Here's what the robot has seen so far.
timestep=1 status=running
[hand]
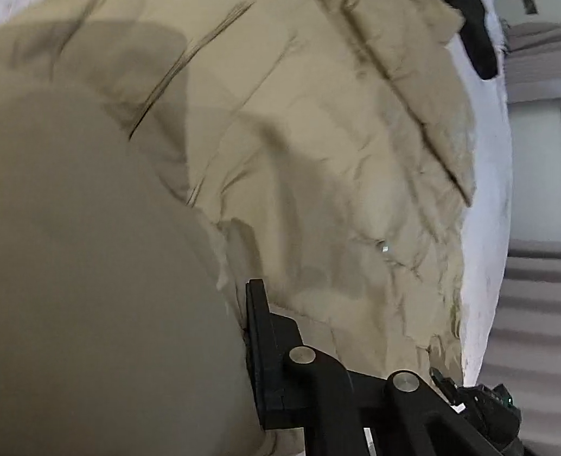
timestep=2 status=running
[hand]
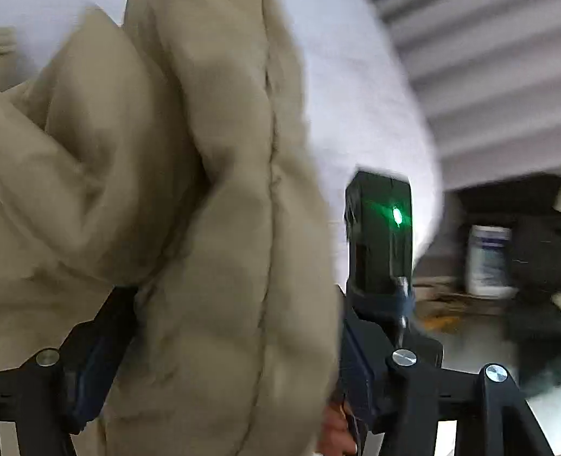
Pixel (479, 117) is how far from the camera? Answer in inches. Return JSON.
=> {"value_in": 37.4}
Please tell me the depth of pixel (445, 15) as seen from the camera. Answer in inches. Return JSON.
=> {"value_in": 33.1}
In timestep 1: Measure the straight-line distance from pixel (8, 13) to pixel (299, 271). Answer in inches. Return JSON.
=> {"value_in": 7.9}
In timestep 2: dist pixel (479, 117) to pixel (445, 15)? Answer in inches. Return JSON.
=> {"value_in": 13.9}
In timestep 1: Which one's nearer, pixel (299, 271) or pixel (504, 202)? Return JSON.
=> {"value": "pixel (299, 271)"}
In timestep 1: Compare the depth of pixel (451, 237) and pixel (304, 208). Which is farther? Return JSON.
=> {"value": "pixel (451, 237)"}
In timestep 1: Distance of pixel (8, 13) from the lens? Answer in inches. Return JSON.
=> {"value_in": 3.6}
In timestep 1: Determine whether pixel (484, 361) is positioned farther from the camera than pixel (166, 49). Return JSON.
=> {"value": true}
